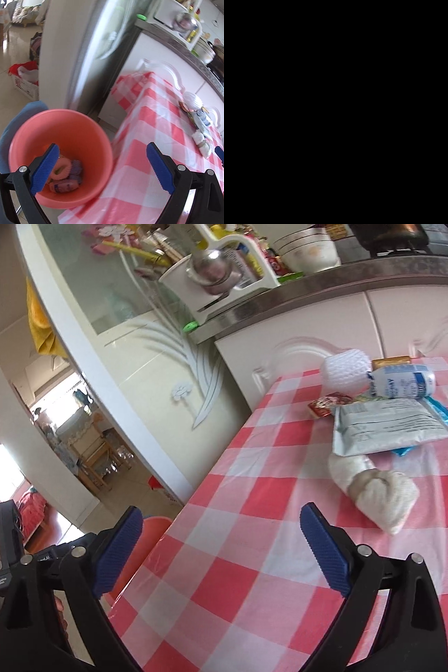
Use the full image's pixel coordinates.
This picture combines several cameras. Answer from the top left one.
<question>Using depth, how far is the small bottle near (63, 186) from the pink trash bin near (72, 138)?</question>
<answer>Close to 14.6 cm.</answer>
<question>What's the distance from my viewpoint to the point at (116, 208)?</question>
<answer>Somewhere near 11.6 cm.</answer>
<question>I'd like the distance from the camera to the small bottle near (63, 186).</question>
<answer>The depth is 24.1 cm.</answer>
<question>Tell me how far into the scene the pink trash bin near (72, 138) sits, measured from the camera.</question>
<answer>Maybe 32.2 cm.</answer>
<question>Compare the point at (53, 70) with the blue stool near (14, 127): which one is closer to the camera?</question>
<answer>Looks like the blue stool near (14, 127).</answer>
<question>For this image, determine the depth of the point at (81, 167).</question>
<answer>Its depth is about 31.4 cm.</answer>
